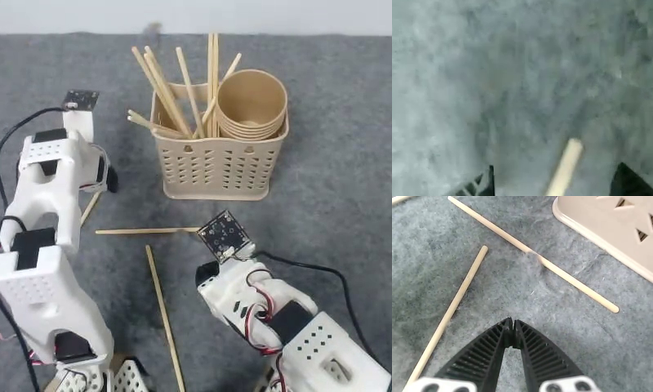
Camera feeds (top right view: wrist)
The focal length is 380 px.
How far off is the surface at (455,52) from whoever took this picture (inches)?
4.5 in
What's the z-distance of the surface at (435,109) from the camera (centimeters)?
11.9 cm
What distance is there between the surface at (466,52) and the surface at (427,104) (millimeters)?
20 mm
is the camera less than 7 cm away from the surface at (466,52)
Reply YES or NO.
NO
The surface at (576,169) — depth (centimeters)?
12.1 cm
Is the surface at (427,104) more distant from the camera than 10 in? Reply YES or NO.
NO
